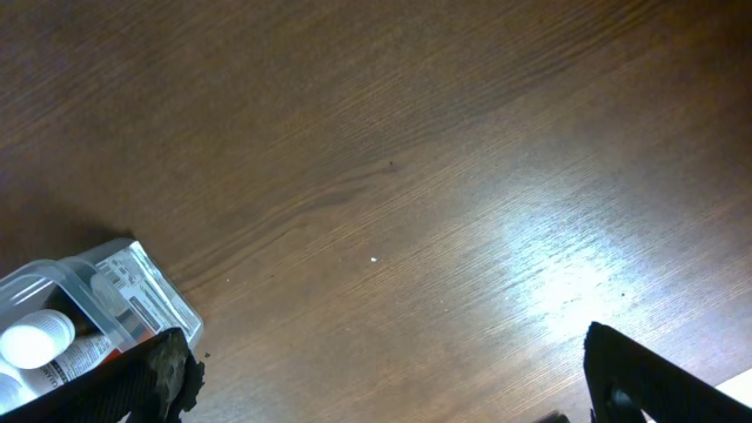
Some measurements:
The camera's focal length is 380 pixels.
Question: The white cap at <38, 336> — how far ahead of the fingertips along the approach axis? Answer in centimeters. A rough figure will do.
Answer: 10

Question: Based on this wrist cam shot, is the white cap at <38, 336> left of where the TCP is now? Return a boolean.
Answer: true

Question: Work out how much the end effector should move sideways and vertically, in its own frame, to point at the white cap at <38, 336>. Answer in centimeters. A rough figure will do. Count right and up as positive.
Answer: [-20, -9]

